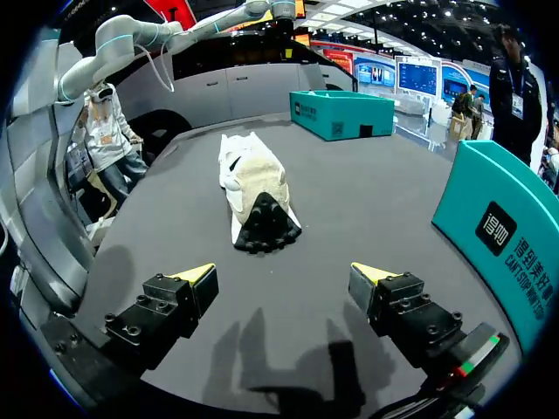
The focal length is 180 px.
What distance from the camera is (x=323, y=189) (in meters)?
0.34

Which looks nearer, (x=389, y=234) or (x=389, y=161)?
(x=389, y=234)

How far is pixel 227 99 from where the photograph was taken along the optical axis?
224.7 centimetres

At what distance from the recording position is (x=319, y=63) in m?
2.31

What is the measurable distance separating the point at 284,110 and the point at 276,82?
468 mm

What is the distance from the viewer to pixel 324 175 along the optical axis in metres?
0.38

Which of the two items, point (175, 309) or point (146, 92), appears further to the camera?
point (146, 92)

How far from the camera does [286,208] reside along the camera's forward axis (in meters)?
0.22

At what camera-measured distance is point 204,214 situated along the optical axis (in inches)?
11.84

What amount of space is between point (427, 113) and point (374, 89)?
1791 millimetres

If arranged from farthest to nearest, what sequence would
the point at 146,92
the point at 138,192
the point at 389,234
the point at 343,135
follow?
the point at 146,92 > the point at 343,135 > the point at 138,192 > the point at 389,234

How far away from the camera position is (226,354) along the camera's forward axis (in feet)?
0.40

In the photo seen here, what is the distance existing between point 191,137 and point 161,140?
199.8cm

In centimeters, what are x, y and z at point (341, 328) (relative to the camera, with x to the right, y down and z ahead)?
(5.5, 12.1, 13.9)

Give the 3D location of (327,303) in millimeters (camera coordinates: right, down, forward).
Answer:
(44, 104, 164)

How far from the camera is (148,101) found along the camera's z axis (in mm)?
1834

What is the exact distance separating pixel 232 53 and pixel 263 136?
7.660ft

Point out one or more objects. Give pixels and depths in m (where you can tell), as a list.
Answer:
- teal shoebox (507, 236)
- sneaker (252, 185): 0.184 m
